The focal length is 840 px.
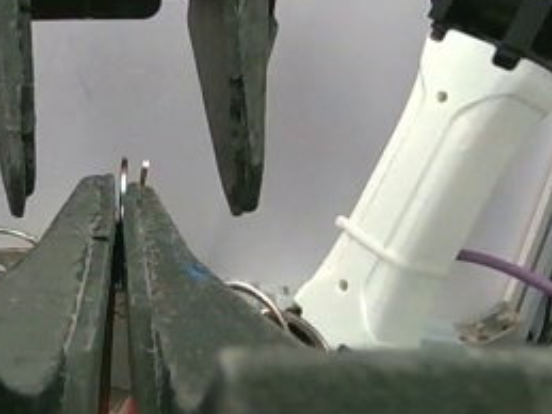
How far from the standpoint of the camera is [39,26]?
698mm

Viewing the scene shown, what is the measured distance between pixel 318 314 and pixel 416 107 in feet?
0.43

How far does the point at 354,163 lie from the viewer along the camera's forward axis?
2.622 ft

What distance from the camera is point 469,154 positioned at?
18.23 inches

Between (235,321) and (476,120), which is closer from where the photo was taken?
(235,321)

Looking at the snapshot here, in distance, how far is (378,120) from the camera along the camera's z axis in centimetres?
78.2

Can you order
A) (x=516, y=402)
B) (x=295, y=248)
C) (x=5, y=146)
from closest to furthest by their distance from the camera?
(x=516, y=402)
(x=5, y=146)
(x=295, y=248)

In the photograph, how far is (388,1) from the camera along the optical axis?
732 mm

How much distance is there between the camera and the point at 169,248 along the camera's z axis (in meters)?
0.11

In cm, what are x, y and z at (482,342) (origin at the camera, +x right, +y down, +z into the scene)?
(19.0, 12.4, 85.0)

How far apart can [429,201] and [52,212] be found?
14.51 inches

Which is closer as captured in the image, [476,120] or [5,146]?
[5,146]

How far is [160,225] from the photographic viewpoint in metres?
0.12

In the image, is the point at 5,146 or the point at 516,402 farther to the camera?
the point at 5,146

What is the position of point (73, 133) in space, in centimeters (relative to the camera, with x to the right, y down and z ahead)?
(-18.4, -6.6, 74.4)

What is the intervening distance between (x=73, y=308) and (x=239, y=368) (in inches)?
2.17

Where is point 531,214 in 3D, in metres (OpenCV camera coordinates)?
(0.235, 0.004, 0.840)

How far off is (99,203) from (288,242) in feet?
2.31

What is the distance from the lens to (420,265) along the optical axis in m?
0.49

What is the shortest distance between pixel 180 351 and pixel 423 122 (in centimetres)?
40.8

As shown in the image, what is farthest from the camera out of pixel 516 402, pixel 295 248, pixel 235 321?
pixel 295 248

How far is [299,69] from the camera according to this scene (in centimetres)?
75.0

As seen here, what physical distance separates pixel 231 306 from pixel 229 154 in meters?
0.08
